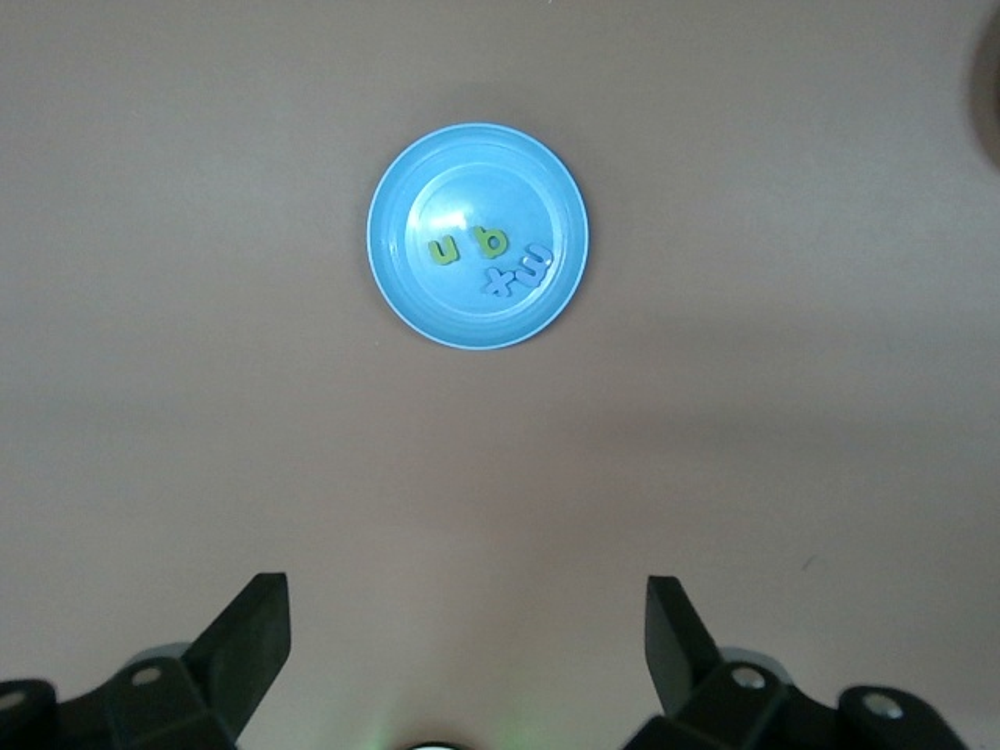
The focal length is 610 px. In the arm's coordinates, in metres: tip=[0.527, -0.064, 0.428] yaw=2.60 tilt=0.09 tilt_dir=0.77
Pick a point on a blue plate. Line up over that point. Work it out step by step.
Blue plate: pixel (477, 217)
Going straight down, the gripper lands at: (505, 367)
Gap right in the picture ≈ -0.023 m
Gap up in the picture ≈ 0.140 m
Picture right, in the arm's axes = (cos(yaw), sin(yaw)) = (cos(2.60), sin(2.60)) = (-0.857, 0.516)
Picture up, in the arm's axes = (-sin(yaw), cos(yaw)) = (-0.516, -0.857)
Move = gap right × picture right + gap up × picture up = -0.023 × (-0.857, 0.516) + 0.140 × (-0.516, -0.857) = (-0.053, -0.132) m
Goal = tip + move = (0.527, -0.064) + (-0.053, -0.132) = (0.474, -0.196) m
Length of the move = √((-0.053)² + (-0.132)²) = 0.142 m
Lined up before moving (within 0.02 m)? 0.142 ≥ 0.02, so no
